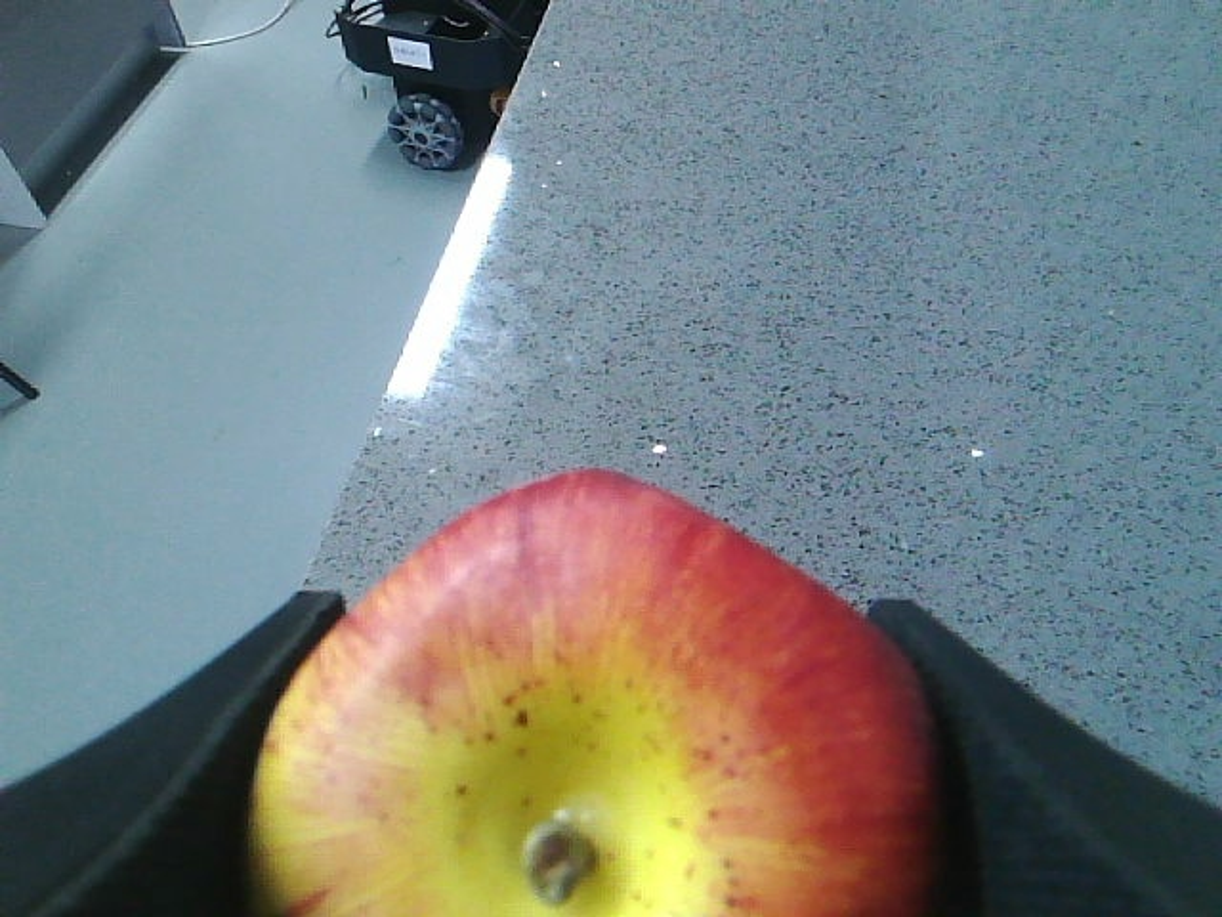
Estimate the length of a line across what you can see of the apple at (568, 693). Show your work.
Physical size ~ 6.1 cm
Edge pixels: (287, 693), (919, 693)
Apparent size = 919 - 287 = 632 px
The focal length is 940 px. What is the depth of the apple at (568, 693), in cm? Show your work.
Distance = focal length * physical size / apparent size = 940 * 6.1 / 632 = 9.1 cm
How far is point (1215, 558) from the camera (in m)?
0.373
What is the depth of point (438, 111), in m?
1.818
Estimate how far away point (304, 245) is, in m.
1.799
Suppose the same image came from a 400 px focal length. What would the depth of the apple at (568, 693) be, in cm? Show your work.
Distance = focal length * physical size / apparent size = 400 * 6.1 / 632 = 3.9 cm
